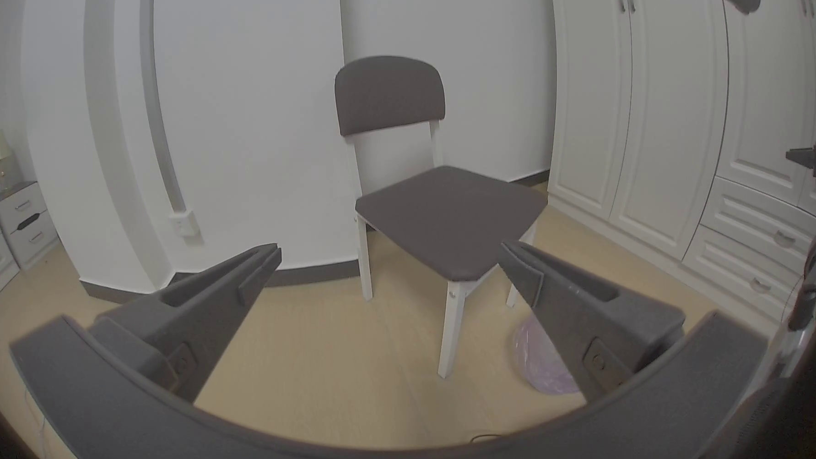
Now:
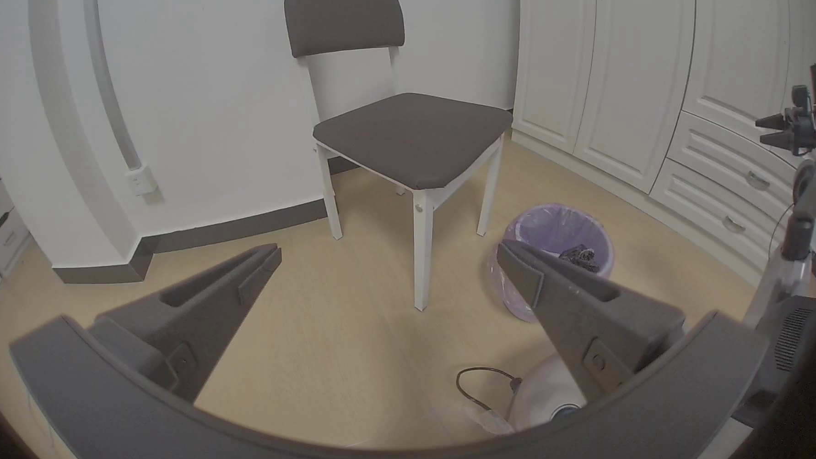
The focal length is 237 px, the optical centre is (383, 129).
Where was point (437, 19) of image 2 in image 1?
[475, 86]
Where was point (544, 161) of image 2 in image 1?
[579, 228]
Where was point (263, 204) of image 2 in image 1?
[298, 259]
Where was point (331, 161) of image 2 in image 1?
[366, 219]
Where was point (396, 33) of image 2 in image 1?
[437, 109]
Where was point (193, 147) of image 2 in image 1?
[238, 201]
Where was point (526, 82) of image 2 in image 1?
[562, 147]
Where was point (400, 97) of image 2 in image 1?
[439, 171]
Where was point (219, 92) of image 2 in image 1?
[268, 155]
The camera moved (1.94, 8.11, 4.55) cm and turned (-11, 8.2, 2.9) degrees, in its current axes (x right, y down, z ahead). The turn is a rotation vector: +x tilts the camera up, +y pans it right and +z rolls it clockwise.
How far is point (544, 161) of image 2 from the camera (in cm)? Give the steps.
In image 1: (579, 228)
Lens distortion: too large to triangulate
Depth by eye ≈ 107.0 cm
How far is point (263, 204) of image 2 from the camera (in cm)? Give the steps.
In image 1: (298, 259)
Lens distortion: too large to triangulate
Depth by eye ≈ 76.1 cm
